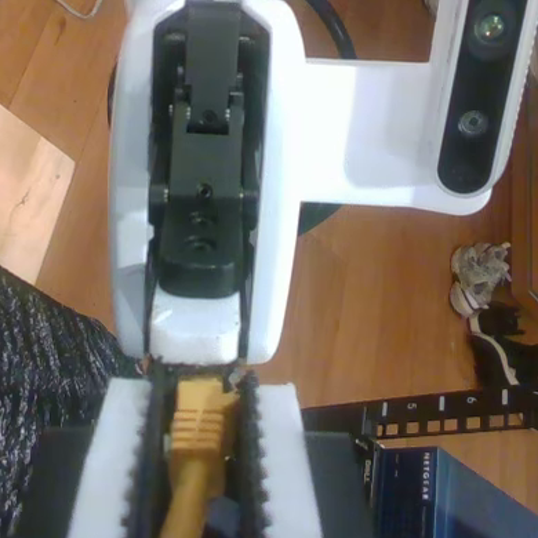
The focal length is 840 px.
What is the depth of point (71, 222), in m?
1.874
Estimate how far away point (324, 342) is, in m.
2.338
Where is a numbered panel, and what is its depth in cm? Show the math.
Pixel: (501, 410)
Edge pixels: (471, 391), (475, 432)
Span in the image = √((475 − 471)² + (432 − 391)²) = 41 px
Physical span ≈ 2.7 cm
Distance from the camera = focal length × physical span ÷ span in the image = 840 × 2.7 ÷ 41 = 55.3 cm
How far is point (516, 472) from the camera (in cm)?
292.2
